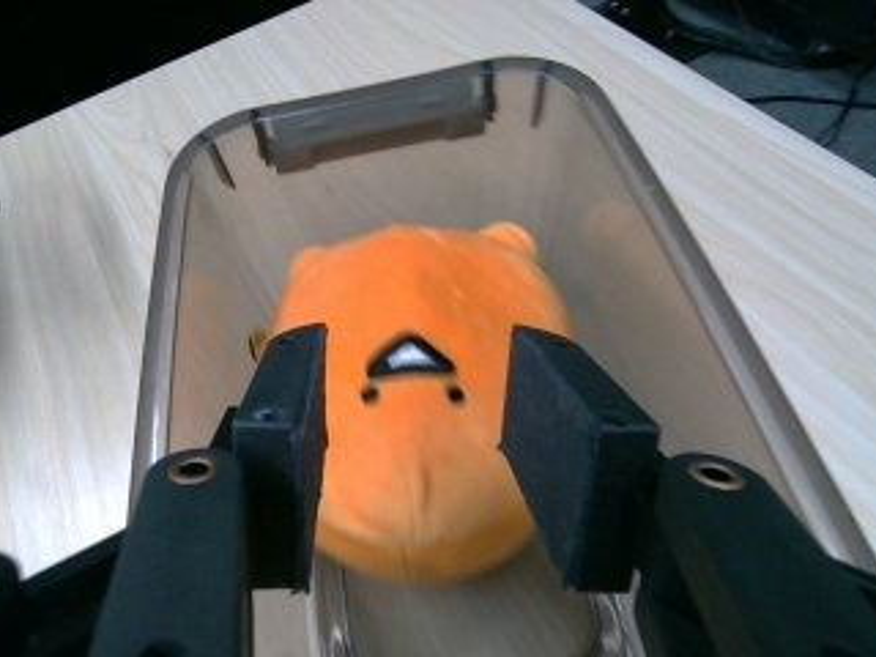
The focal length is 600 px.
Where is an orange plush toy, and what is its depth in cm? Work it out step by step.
Pixel: (420, 294)
Edge pixels: (398, 224), (474, 572)
Size in pixels = √((474 - 398)² + (572 - 224)²) = 356 px
Real size ≈ 12.7 cm
Depth = focal length × real size / size in pixels = 600 × 12.7 / 356 = 21.4 cm
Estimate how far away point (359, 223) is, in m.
0.282
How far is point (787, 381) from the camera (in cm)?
27.6
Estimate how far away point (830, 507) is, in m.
0.126
